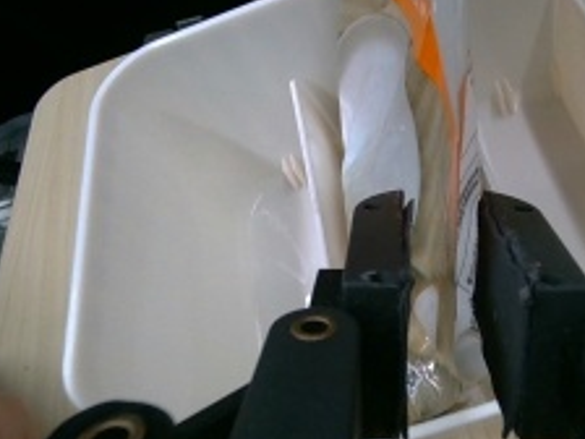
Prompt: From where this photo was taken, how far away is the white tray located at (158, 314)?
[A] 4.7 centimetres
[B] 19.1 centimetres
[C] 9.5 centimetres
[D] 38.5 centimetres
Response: [B] 19.1 centimetres

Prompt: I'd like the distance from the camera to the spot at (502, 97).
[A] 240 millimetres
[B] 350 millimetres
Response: [A] 240 millimetres

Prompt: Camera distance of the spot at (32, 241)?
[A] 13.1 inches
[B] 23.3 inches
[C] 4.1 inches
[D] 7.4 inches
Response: [A] 13.1 inches

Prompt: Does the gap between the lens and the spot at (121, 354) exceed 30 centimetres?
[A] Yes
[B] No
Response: [B] No

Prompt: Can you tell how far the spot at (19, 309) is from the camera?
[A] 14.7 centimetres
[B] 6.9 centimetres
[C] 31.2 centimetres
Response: [C] 31.2 centimetres

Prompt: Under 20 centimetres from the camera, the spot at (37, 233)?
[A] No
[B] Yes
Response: [A] No

